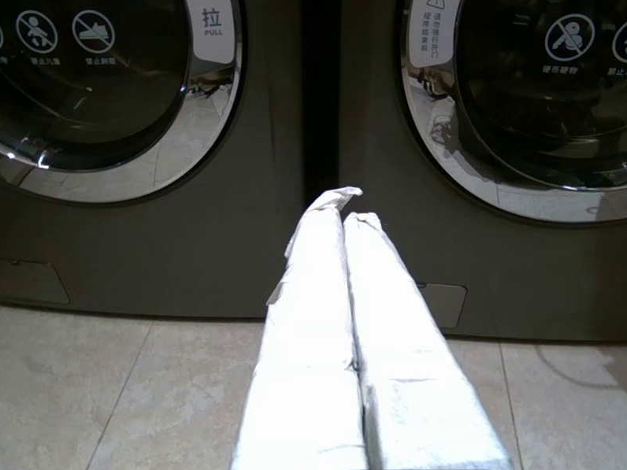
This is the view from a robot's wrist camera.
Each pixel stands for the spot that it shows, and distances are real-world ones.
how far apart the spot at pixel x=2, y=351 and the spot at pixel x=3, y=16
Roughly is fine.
0.62 m
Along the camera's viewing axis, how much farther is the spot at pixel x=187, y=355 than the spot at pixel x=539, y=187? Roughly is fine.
0.21 m
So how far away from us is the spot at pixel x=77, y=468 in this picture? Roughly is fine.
0.78 m
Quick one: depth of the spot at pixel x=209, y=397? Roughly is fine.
0.88 m
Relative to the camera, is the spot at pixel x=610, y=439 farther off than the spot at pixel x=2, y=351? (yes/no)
no
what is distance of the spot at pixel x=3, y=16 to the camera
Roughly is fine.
0.65 m
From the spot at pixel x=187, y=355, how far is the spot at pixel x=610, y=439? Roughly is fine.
0.73 m
